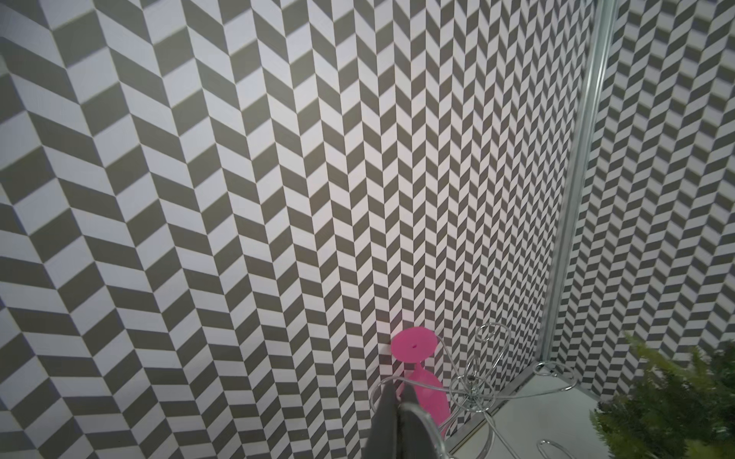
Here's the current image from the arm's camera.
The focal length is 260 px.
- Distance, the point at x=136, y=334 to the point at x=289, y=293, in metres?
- around 0.137 m
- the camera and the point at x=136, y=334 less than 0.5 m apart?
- yep
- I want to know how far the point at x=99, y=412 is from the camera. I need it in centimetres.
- around 22.7 cm
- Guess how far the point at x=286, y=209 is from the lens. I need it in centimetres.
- around 27.8 cm
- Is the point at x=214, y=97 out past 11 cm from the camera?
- yep
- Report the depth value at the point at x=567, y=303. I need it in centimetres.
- around 74.4 cm
